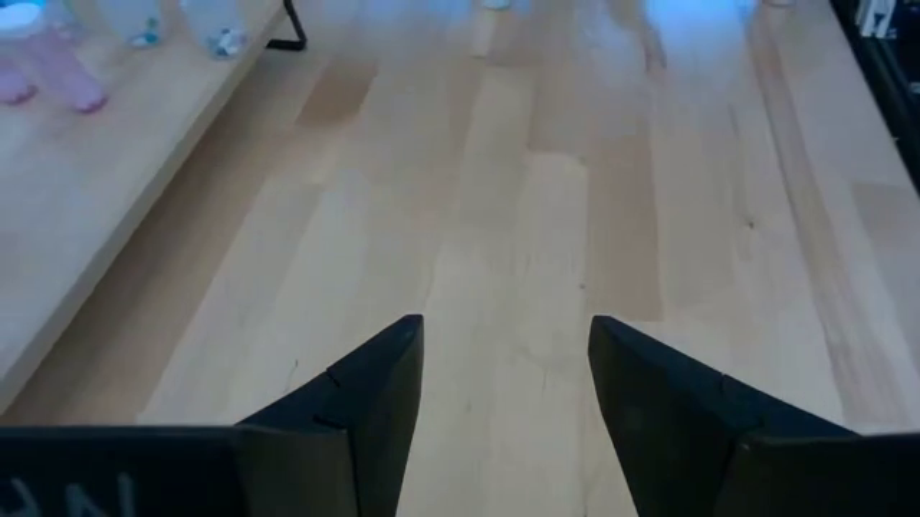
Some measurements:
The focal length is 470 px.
In the end effector's own frame, reaching the white bottle located at x=132, y=23 takes a move of 25.8 centimetres to the left, 10.6 centimetres up and 28.5 centimetres forward.
In camera coordinates, the pink bottle located at x=26, y=30 has a depth of 26.9 centimetres.
Relative to the end effector, the pink bottle located at x=26, y=30 falls on the left.
To be aimed dead at the pink bottle located at x=26, y=30, I should move in my camera view up.
